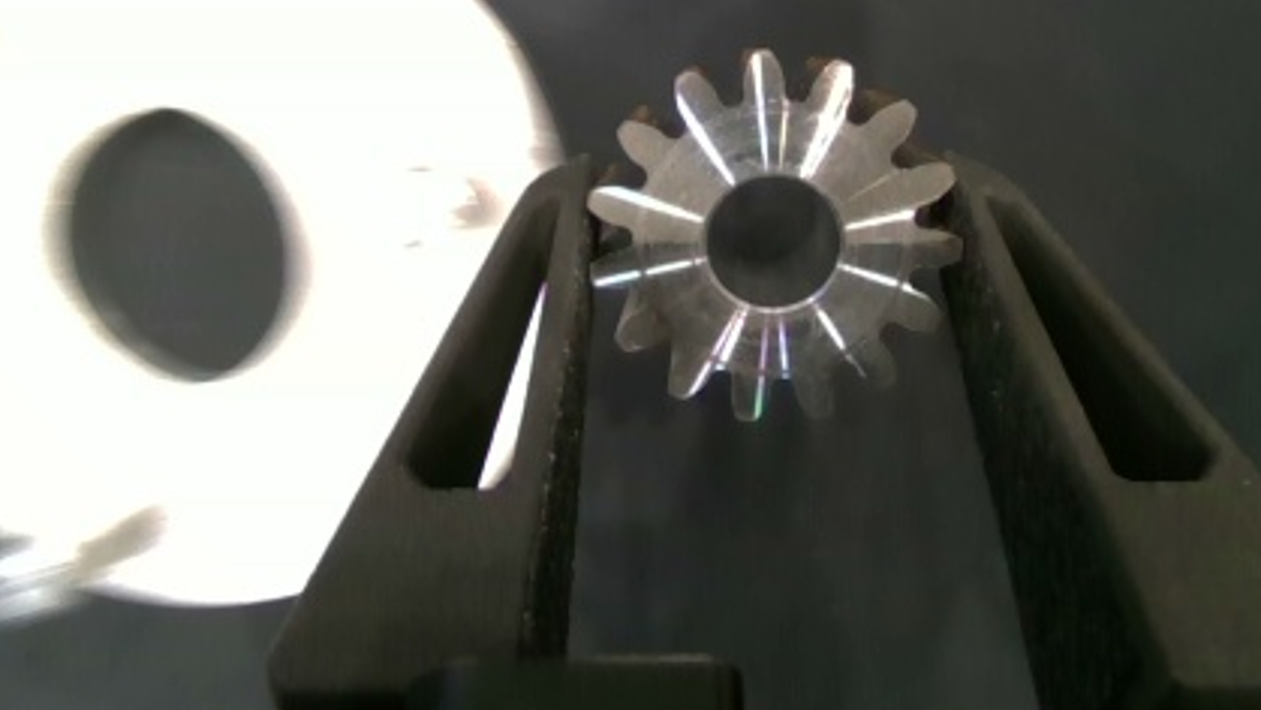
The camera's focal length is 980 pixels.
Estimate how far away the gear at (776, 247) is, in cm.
10.8
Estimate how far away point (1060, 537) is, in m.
0.080
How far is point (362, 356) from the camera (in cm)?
17.5
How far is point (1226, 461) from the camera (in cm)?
7.5
